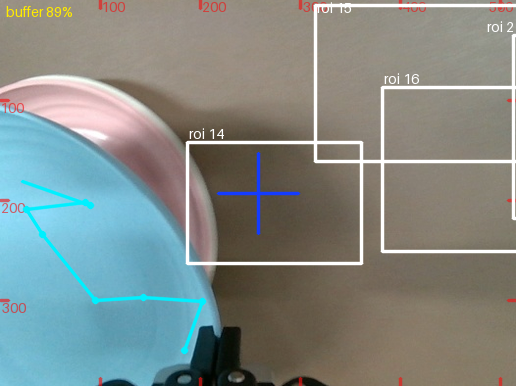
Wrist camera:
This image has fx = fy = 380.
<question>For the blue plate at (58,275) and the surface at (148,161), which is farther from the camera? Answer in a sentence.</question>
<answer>It would be the surface at (148,161).</answer>
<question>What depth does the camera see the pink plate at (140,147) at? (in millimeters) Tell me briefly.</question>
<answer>Around 231 mm.</answer>
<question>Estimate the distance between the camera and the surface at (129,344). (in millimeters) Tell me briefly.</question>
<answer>Estimated at 181 mm.</answer>
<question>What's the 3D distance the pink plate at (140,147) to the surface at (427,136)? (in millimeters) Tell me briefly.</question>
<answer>roughly 168 mm</answer>
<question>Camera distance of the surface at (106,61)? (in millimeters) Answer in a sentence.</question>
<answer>That's 244 mm.</answer>
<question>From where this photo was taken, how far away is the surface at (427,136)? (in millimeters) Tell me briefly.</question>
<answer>Depth: 219 mm.</answer>
